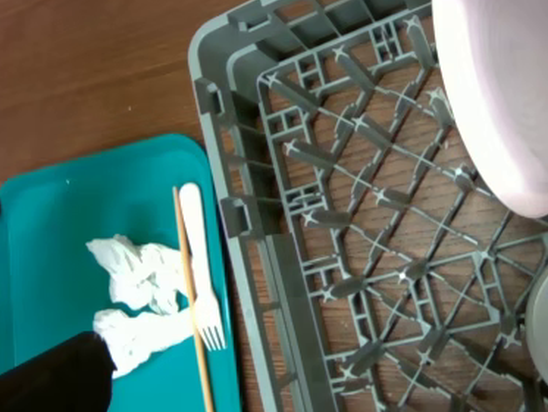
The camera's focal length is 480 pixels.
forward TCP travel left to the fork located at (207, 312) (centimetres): 28
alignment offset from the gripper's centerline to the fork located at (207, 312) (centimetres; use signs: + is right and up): -12, -22
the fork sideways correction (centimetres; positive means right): -12
